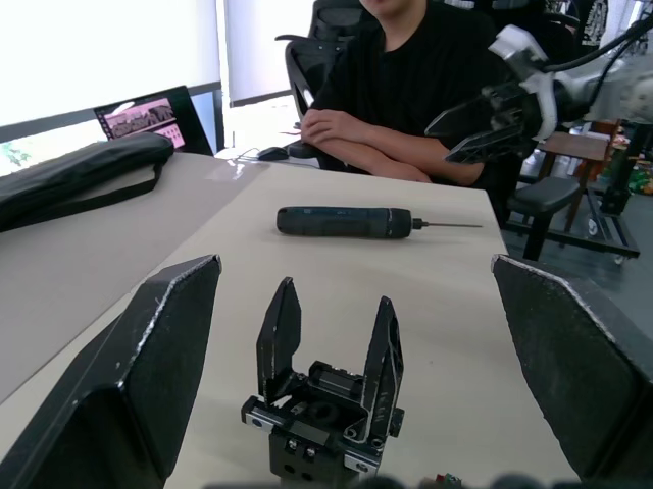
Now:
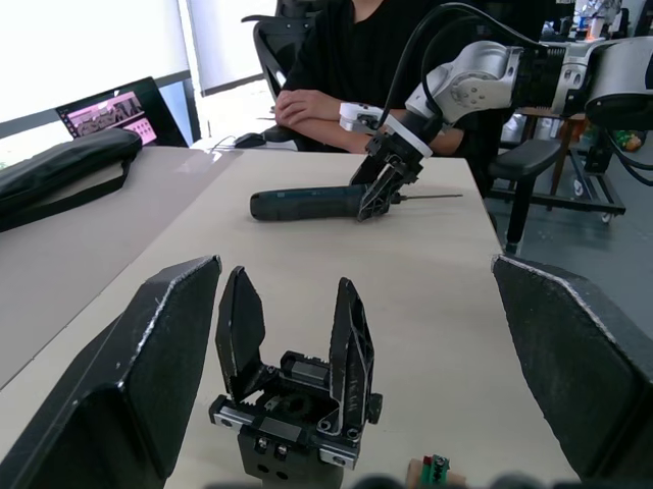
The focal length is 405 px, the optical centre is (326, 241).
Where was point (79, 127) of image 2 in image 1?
[113, 129]
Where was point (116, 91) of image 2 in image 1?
[152, 96]
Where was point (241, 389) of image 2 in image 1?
[273, 392]
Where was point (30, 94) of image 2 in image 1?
[71, 93]
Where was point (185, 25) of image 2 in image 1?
[221, 39]
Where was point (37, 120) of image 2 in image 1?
[75, 118]
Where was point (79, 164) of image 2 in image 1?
[114, 164]
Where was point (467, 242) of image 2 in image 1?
[485, 273]
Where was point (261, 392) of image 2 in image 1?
[289, 397]
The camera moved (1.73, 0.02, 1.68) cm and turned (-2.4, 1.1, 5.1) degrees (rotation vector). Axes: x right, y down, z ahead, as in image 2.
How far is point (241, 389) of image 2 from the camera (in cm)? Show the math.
In image 1: (273, 392)
Lens distortion: small
Corrected for the turn = (273, 392) rotated by (2.4, -1.1, -5.1) degrees = (279, 378)
Shift in x = 279 - 241 = 38 px
Pixels from centre = 279 - 326 = -47 px
Depth = (focal length * move right - pixels from centre * move ahead) / shift = (405 * 1.73 - (-47) * 1.68) / 38 = (700.65 - (-78.96)) / 38 = 779.61 / 38 = 20.5 cm
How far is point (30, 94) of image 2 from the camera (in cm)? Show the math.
In image 1: (71, 93)
Lens distortion: small
Corrected for the turn = (71, 93) rotated by (2.4, -1.1, -5.1) degrees = (43, 96)
Shift in x = 43 - 30 = 13 px
Pixels from centre = 43 - 326 = -283 px
Depth = (focal length * move right - pixels from centre * move ahead) / shift = (405 * 1.73 - (-283) * 1.68) / 13 = (700.65 - (-475.44)) / 13 = 1176.09 / 13 = 90.5 cm
